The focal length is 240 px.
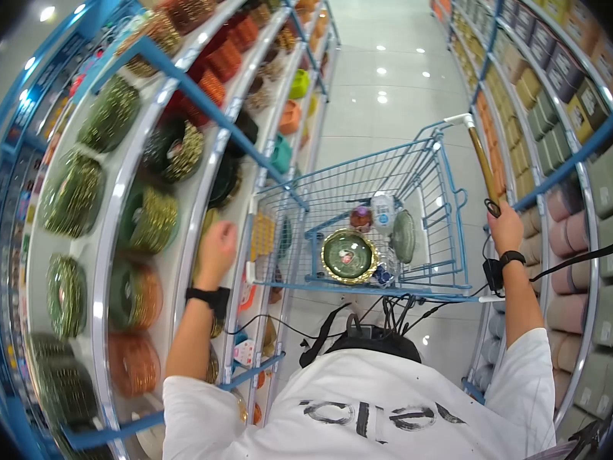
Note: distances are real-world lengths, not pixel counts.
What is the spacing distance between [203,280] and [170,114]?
53.2cm

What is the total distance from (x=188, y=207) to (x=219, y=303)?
0.345 metres

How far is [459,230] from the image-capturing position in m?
0.503

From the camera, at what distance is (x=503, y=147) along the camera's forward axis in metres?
0.936

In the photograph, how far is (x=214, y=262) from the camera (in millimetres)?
445

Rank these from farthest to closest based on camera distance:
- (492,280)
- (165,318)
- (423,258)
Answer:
(423,258), (165,318), (492,280)

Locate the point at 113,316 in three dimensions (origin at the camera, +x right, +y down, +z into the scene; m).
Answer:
(-0.612, 0.266, 0.516)

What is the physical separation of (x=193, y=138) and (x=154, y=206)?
0.224 m

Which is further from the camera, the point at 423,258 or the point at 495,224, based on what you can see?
the point at 423,258

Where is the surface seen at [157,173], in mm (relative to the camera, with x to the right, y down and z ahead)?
(-428, -165, 565)

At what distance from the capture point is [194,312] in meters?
0.382

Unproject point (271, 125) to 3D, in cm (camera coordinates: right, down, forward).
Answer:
(-16.7, -49.9, 103.5)

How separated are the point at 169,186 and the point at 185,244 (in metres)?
0.177

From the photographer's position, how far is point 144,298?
0.506m

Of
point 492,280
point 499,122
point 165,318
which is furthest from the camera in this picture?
point 499,122

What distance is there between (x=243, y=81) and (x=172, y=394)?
3.189 ft

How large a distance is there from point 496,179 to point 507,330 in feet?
3.989

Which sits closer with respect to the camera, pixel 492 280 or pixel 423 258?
pixel 492 280

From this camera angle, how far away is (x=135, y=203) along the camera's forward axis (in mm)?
543

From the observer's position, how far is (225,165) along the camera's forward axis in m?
0.883

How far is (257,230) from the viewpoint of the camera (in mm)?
949

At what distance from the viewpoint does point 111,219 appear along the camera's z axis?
38.2 cm
